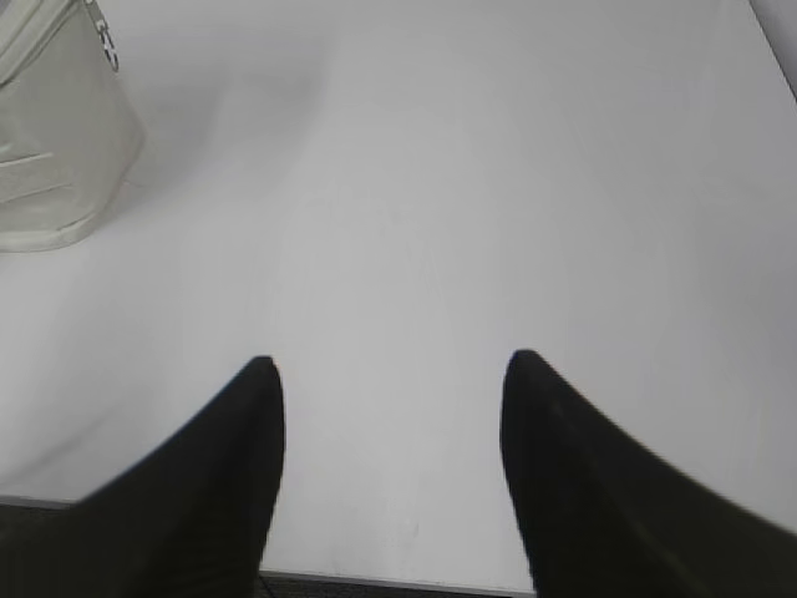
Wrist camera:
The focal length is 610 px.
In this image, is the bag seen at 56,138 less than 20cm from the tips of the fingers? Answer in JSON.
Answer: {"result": false}
